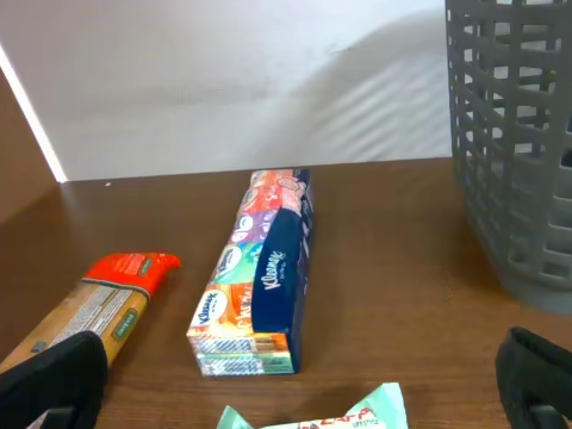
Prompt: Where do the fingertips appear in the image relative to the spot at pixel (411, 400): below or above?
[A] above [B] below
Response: [A] above

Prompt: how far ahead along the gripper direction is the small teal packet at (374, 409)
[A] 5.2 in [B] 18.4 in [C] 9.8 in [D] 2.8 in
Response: [D] 2.8 in

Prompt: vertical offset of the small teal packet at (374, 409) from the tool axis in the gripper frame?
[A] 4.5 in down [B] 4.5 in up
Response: [A] 4.5 in down

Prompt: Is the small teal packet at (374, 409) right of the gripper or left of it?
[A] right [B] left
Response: [A] right

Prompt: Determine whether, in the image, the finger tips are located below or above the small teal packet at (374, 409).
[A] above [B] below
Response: [A] above

